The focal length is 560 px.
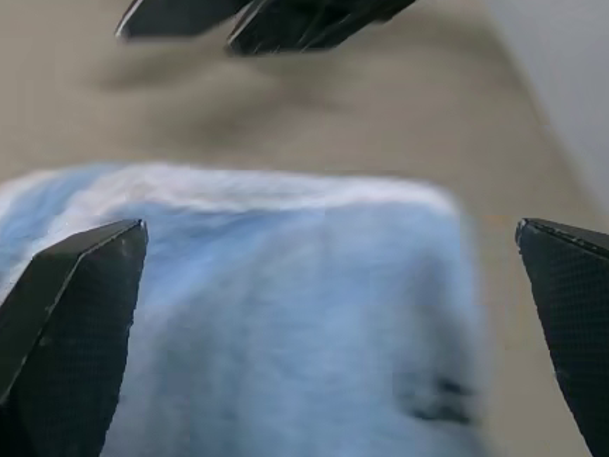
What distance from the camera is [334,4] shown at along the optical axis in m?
0.146

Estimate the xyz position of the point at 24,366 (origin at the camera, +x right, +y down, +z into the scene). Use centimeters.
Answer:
(-3.0, 1.5, 5.9)

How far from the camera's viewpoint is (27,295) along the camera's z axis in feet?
0.223

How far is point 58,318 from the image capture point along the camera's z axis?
67 millimetres

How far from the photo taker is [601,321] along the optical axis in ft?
0.261

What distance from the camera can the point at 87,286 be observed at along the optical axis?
7.5cm

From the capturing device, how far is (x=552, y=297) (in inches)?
3.74

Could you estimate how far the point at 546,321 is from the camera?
0.320 feet

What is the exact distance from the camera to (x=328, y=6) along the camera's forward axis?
0.475ft

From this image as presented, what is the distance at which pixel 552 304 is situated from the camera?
9.5 centimetres
